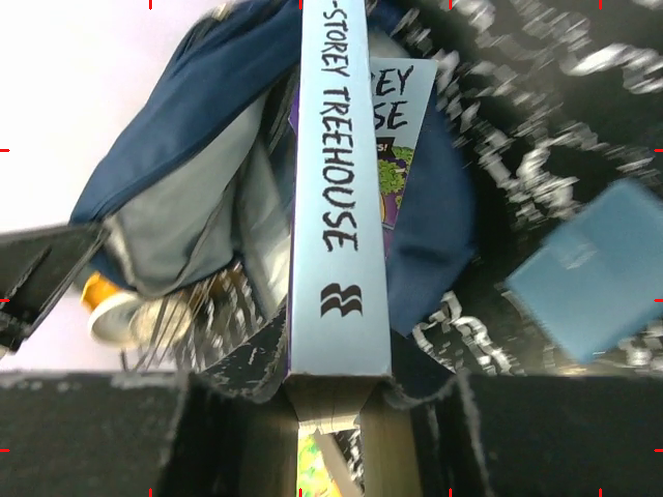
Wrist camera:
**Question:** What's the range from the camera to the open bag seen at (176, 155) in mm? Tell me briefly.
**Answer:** Somewhere near 270 millimeters.

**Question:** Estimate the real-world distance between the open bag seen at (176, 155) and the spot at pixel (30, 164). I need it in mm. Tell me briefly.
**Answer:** Straight line: 578 millimeters.

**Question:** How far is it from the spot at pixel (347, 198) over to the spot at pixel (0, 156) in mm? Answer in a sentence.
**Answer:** I'd say 788 millimeters.

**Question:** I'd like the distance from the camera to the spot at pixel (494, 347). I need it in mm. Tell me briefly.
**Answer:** 342 millimeters.

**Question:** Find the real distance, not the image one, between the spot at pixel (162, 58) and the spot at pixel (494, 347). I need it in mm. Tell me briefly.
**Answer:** Approximately 625 millimeters.

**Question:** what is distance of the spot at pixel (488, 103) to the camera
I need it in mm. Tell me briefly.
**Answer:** Somewhere near 350 millimeters.

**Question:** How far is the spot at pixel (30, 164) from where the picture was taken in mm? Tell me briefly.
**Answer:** Looks like 673 millimeters.

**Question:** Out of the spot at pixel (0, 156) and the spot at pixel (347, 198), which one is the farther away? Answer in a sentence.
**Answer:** My answer is the spot at pixel (0, 156).

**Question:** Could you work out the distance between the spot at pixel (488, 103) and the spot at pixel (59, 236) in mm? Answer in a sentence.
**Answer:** It comes to 347 millimeters.

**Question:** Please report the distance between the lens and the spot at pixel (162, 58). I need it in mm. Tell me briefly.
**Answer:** Somewhere near 625 millimeters.

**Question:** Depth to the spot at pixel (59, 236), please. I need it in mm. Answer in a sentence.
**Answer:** I'd estimate 264 millimeters.

